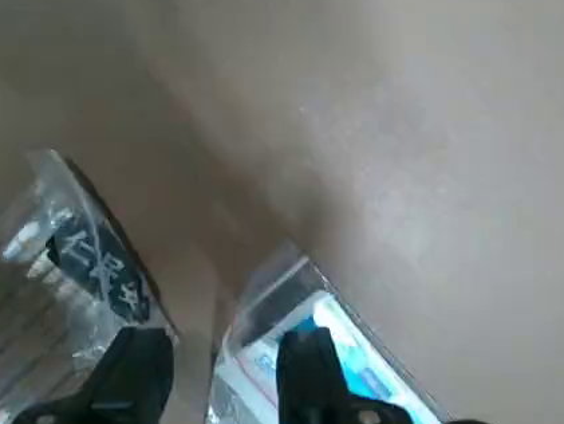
Estimate depth: pixel (82, 66). Measure in mm.
=> Roughly 157 mm
depth from camera for pixel (94, 329)
Measure in mm.
=> Roughly 184 mm
If I'm looking through this camera, how far away is pixel (150, 338) (mm)?
=> Roughly 132 mm
Is pixel (235, 40) further away from the camera than pixel (306, 356)?
=> Yes
Distance of pixel (3, 338) from the lens (mm)?
=> Roughly 183 mm
Report the depth value at pixel (395, 325). Measure in mm.
=> Roughly 190 mm
